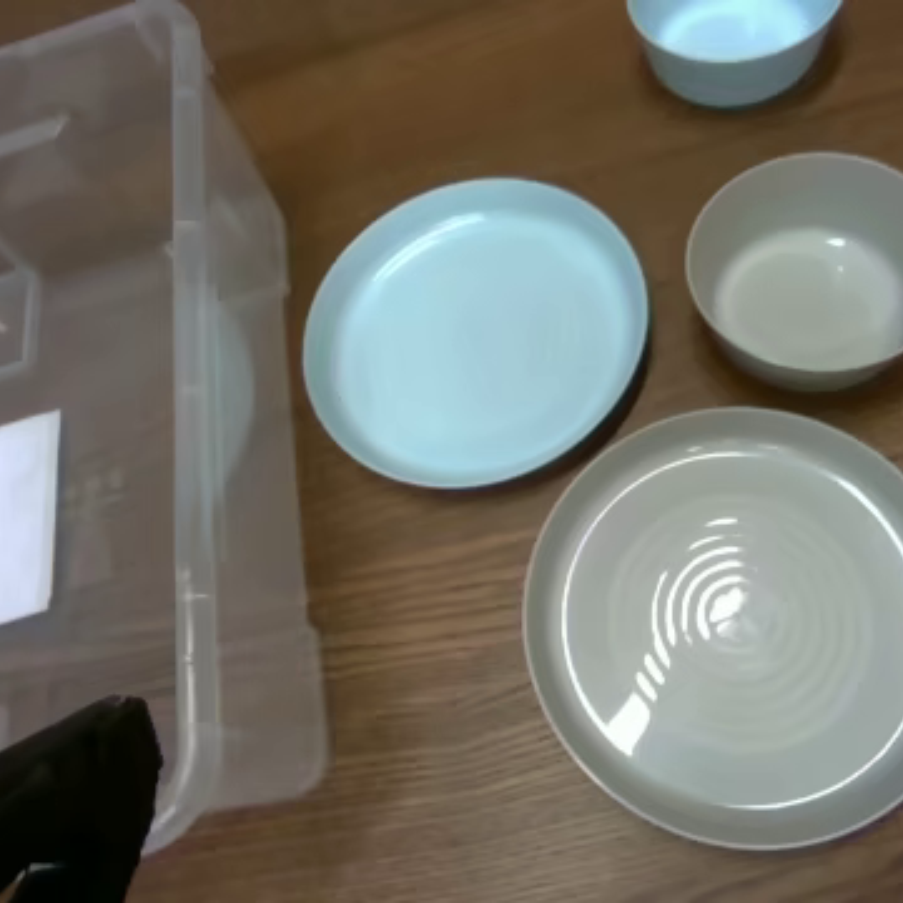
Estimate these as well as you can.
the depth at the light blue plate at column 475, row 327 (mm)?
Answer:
449 millimetres.
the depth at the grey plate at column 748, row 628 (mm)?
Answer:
357 millimetres.
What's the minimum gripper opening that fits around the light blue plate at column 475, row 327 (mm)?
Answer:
190 millimetres.
